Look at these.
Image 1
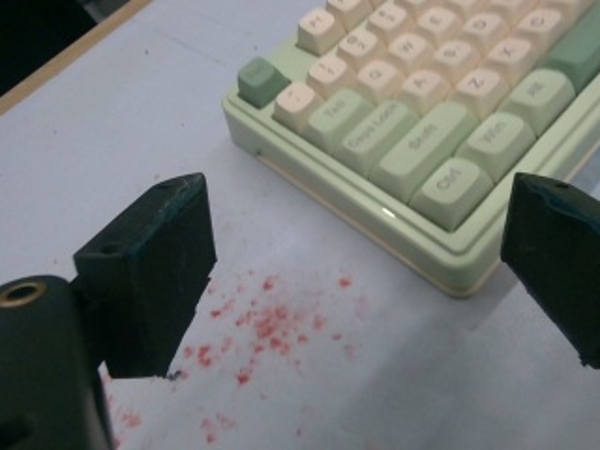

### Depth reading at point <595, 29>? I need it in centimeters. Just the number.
14

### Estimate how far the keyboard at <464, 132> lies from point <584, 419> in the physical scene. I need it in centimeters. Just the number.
9

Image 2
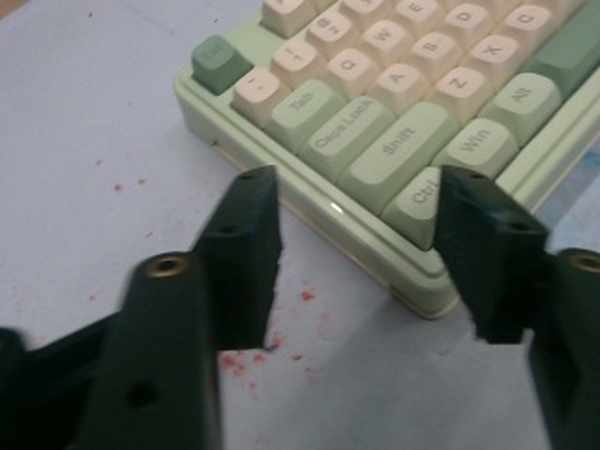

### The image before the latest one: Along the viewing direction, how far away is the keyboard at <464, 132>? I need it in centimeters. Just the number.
14

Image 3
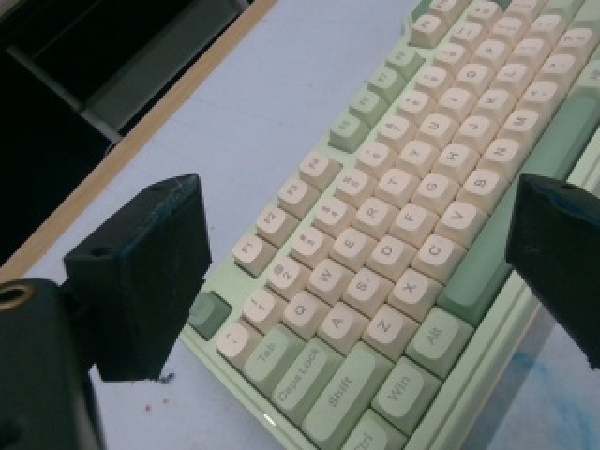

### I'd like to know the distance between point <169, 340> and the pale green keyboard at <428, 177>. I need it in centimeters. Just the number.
14

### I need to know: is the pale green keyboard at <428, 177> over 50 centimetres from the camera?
no

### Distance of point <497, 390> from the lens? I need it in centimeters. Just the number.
15

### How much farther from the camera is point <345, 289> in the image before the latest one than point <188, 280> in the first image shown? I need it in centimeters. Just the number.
5

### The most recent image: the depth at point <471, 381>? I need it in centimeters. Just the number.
14

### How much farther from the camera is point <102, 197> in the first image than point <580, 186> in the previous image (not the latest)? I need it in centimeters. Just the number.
11

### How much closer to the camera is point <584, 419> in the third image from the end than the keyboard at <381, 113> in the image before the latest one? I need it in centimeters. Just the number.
3

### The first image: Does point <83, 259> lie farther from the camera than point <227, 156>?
no

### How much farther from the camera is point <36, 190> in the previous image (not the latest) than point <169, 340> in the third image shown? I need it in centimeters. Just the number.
12

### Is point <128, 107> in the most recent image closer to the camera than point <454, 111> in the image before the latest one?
no

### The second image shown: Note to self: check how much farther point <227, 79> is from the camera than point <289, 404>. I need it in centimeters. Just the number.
4

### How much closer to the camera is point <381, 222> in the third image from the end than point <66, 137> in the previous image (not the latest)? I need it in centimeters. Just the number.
9

